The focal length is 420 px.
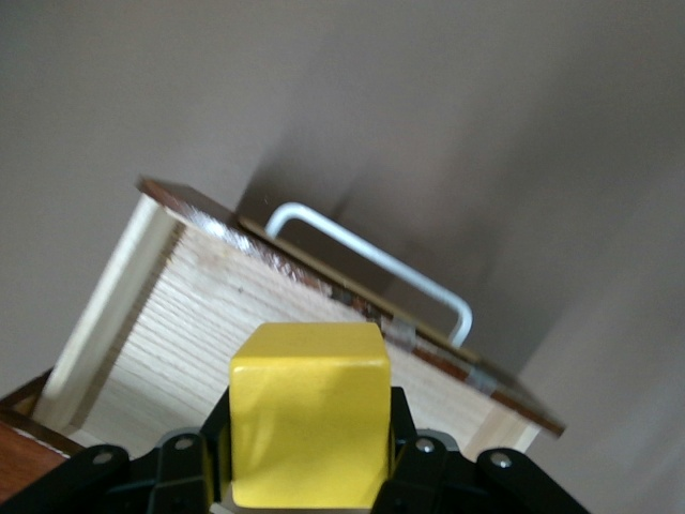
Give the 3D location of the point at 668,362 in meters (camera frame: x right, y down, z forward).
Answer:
(0.351, 0.113, 0.446)

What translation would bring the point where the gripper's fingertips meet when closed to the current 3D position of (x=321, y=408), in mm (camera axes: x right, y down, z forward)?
(3, -12, -31)

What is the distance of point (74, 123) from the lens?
437 mm

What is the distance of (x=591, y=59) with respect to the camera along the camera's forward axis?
1.299 feet

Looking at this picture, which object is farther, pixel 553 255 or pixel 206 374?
pixel 553 255

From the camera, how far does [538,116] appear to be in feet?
1.34

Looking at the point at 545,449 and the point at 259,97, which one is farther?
the point at 545,449

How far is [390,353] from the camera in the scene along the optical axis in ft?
1.11

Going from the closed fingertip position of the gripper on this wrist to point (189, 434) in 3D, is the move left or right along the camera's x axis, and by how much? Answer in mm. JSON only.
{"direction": "left", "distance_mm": 34}

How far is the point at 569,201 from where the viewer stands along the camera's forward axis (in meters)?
0.42

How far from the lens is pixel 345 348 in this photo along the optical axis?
5.62 inches

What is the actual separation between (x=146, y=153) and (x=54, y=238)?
148 millimetres

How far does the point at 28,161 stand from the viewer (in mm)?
448

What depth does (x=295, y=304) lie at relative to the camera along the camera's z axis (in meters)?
0.34

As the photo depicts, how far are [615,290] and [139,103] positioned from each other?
21.20 inches

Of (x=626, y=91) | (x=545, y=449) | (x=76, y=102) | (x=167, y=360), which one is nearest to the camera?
(x=167, y=360)

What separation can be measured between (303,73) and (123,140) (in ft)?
0.67

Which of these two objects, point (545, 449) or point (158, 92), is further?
point (545, 449)

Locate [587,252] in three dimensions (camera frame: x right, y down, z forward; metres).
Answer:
(0.253, -0.007, 0.430)

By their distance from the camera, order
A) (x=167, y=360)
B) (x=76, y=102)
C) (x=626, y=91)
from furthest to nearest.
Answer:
(x=76, y=102) > (x=626, y=91) > (x=167, y=360)

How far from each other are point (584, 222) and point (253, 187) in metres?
0.35

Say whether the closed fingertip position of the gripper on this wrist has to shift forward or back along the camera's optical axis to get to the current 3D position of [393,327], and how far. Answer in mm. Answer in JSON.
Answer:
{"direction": "forward", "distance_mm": 110}

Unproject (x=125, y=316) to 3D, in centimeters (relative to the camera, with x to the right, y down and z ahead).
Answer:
(-18.1, 4.8, 33.9)

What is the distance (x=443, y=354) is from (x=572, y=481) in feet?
1.14

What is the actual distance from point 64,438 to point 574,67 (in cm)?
53.3

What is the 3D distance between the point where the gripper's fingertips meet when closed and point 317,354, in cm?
4.0

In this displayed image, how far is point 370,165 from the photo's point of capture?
42.7 centimetres
